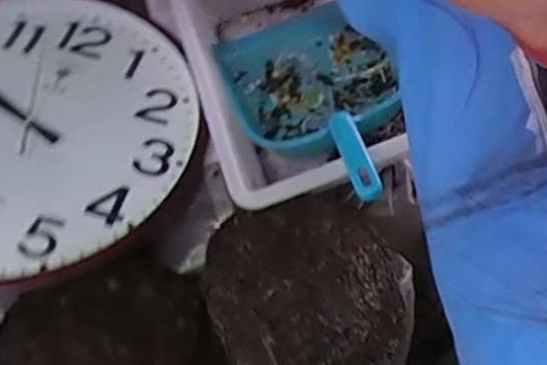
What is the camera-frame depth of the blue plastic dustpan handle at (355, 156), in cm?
59.5
